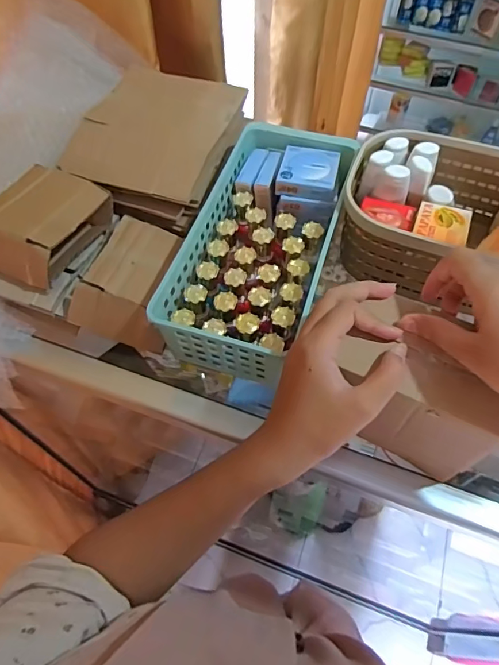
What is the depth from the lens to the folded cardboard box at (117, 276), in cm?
47.6
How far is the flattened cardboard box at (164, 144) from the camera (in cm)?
52.8
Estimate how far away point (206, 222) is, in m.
0.449
